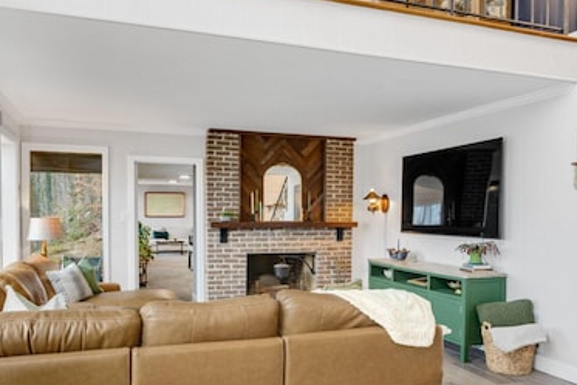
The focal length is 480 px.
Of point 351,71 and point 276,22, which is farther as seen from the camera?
point 351,71

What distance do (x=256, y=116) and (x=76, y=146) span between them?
2294 millimetres

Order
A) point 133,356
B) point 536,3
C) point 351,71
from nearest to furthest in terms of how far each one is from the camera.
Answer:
1. point 133,356
2. point 351,71
3. point 536,3

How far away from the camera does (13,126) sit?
5.28 metres

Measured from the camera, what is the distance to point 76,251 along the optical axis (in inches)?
241

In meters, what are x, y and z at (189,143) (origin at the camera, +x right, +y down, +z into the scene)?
(-1.33, -0.65, 6.47)

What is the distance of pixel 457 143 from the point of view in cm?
529

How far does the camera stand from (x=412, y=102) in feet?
15.6

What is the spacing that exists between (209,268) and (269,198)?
5.39 ft

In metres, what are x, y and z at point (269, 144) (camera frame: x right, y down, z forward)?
(-0.27, -0.66, 6.81)

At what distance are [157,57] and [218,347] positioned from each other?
2.07 metres

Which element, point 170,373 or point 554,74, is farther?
point 554,74

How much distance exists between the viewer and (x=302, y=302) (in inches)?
95.0

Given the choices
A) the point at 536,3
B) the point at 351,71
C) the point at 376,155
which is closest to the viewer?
the point at 351,71

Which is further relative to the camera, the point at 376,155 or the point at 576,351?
the point at 376,155

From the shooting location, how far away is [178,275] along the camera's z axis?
9414mm

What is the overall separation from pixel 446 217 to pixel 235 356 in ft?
11.9

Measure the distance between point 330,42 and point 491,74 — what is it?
1.39 meters

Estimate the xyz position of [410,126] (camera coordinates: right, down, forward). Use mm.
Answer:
(1488, -804, 6018)

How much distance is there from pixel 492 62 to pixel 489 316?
2.11 metres

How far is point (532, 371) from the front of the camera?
13.6ft

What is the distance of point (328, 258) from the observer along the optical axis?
7025 mm

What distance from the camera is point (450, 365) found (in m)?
4.25
